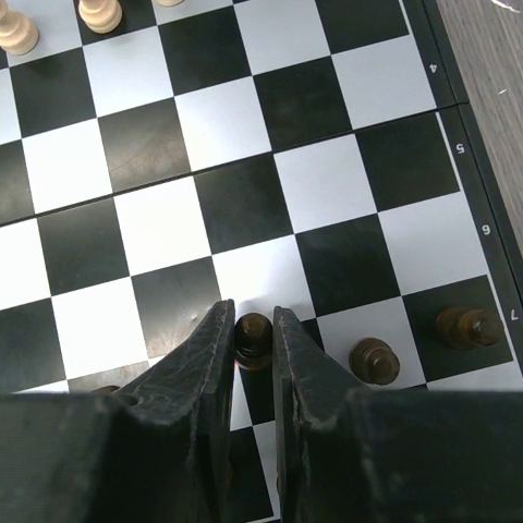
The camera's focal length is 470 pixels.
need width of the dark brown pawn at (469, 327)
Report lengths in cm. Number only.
1.3

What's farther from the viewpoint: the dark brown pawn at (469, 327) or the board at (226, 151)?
board

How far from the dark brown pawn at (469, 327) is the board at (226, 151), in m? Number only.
0.106

